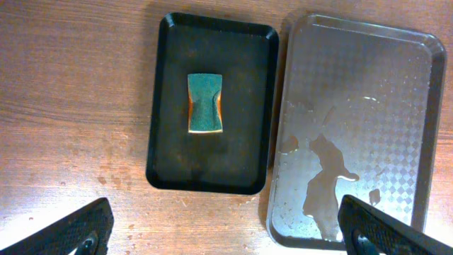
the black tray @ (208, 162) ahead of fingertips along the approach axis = 25.9 cm
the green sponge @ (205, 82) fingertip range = 29.4 cm
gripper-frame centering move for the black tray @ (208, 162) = Left 3.3 cm and down 15.6 cm
